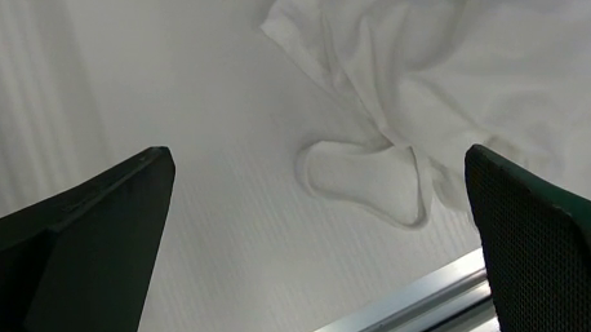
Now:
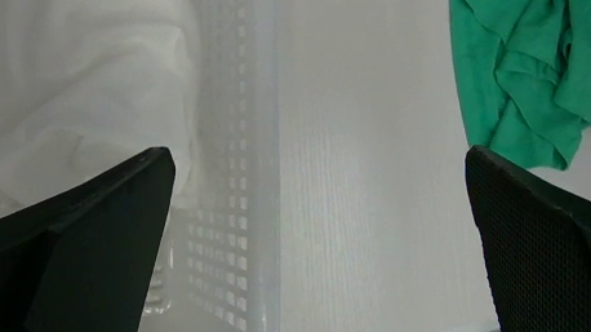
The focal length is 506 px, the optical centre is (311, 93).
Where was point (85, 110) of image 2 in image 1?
out of view
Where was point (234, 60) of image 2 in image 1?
out of view
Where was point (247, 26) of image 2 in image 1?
out of view
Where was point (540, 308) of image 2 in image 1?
on the gripper
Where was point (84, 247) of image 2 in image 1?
on the gripper
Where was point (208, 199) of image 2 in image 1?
out of view
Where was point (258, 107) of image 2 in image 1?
out of view
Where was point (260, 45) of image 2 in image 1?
out of view
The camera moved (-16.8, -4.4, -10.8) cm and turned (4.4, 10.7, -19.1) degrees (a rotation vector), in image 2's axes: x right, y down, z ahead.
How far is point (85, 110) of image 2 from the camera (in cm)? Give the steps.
In image 1: out of view, so can't triangulate
Depth by eye ~ 26.3 cm
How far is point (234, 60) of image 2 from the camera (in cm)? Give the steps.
In image 1: out of view, so can't triangulate
Depth by eye ~ 28.4 cm
